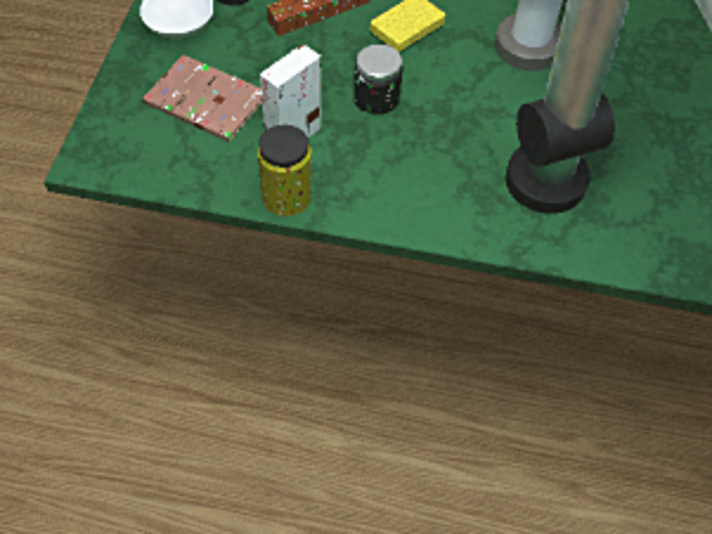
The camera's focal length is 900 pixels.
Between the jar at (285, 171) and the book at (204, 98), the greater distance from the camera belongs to the book.
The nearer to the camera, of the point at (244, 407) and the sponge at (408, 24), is the sponge at (408, 24).
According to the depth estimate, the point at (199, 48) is 1.6 meters from the camera.
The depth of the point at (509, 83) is 1.6 meters.
